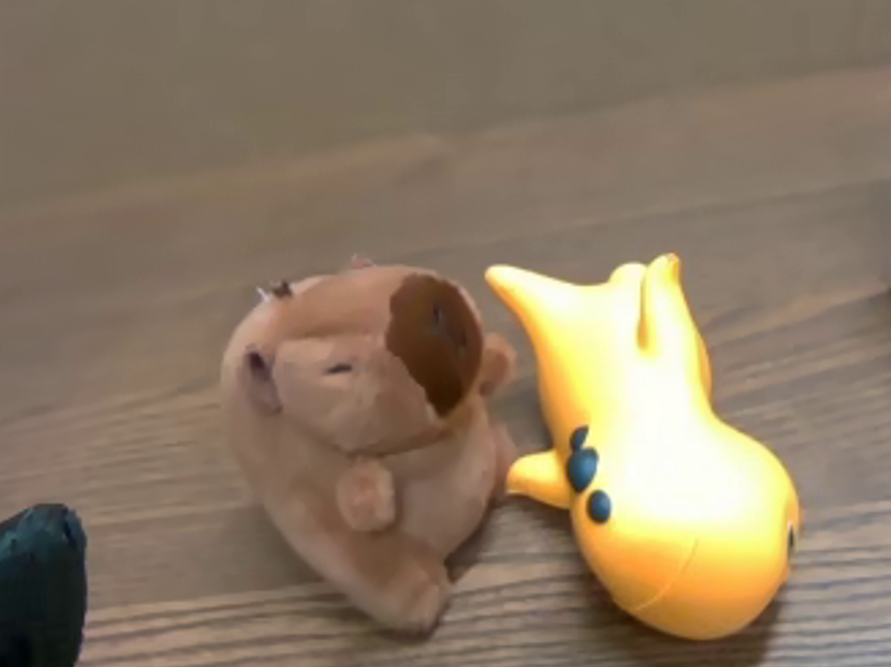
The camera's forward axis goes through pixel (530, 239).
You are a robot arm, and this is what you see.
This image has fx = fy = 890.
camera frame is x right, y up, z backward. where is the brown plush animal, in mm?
(-45, -36, -245)
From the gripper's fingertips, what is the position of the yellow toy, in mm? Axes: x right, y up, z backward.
(38, -32, -143)
